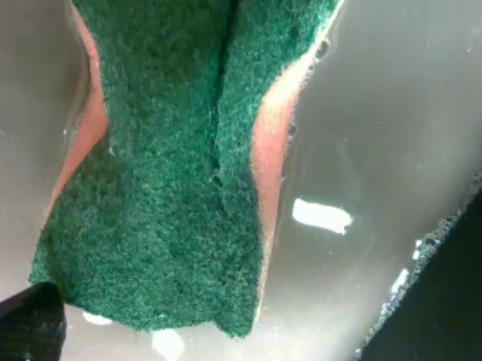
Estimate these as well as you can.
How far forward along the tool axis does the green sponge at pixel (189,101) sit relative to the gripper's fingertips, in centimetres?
0.5

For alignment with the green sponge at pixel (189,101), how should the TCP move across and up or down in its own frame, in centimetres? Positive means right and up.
[-1.6, 4.4]

